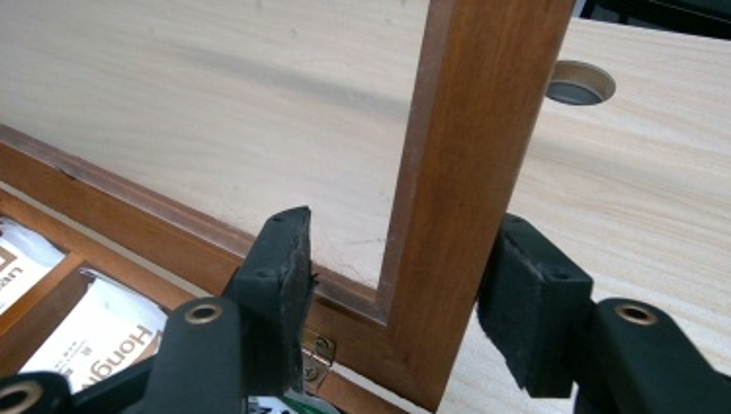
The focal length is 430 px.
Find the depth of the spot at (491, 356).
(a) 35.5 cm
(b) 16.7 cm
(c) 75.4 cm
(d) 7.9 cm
b
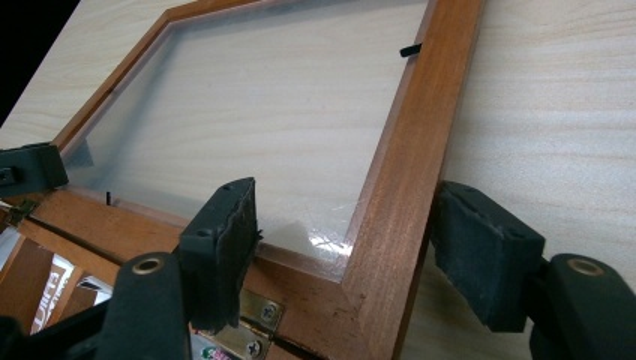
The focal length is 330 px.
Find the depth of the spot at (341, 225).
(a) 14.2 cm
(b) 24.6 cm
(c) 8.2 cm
a
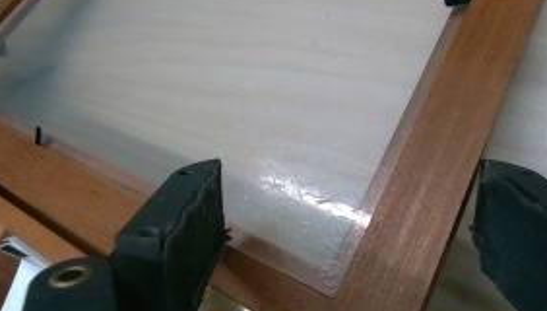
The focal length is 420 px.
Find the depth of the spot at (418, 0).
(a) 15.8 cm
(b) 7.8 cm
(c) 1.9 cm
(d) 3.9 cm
a
